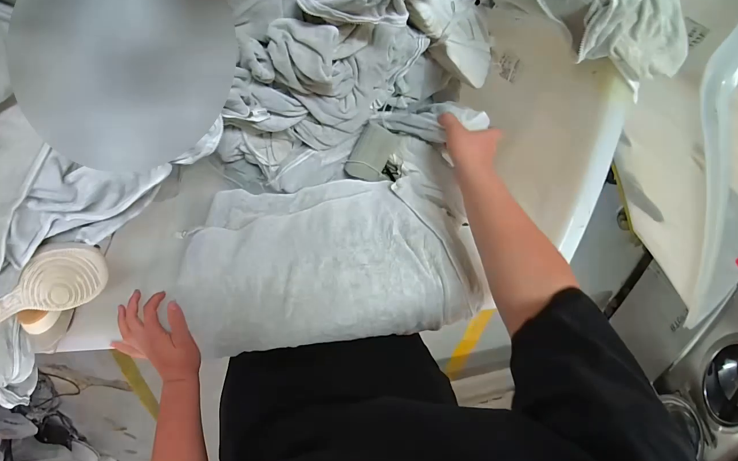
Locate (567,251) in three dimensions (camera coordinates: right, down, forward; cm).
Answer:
(32.0, 2.2, 50.4)

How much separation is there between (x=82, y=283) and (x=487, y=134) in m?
0.660

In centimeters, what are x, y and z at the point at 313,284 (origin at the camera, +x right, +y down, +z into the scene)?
(-7.6, 7.4, 48.2)

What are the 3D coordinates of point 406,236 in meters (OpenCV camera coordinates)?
(0.059, 0.009, 0.555)

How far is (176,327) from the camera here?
419 mm

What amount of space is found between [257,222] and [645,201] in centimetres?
134.3

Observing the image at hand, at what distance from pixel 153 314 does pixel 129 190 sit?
18.1 centimetres

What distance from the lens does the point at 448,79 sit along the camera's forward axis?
26.37 inches

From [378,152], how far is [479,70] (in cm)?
25.6

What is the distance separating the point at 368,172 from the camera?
2.314 feet

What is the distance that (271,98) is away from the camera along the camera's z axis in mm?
499

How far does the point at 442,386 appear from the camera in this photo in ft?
1.678

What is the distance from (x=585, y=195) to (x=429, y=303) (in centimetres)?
28.8

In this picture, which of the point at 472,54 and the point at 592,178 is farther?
the point at 472,54

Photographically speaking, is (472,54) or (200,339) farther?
(472,54)

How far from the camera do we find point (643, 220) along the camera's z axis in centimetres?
117.0

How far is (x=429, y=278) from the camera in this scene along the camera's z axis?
1.656 ft

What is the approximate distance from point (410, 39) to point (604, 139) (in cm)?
32.5

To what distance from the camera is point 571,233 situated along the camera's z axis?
485 mm

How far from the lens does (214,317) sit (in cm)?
43.5
